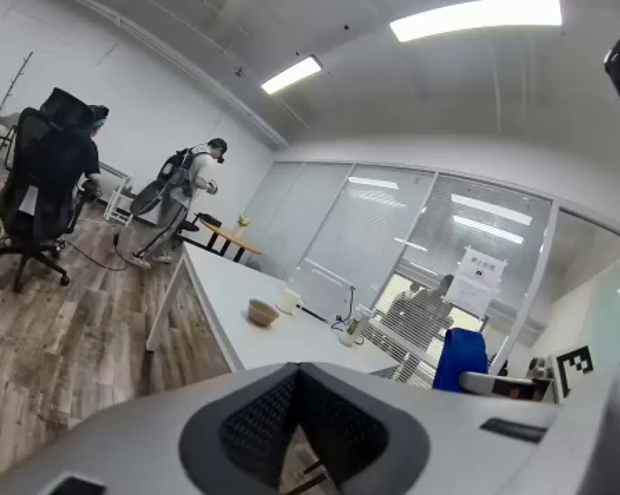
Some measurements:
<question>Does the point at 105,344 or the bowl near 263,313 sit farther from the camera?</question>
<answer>That's the point at 105,344.</answer>
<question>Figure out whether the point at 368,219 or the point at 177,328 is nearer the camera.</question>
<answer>The point at 177,328 is in front.</answer>
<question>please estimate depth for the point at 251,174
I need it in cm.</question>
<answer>Looks like 403.0 centimeters.</answer>
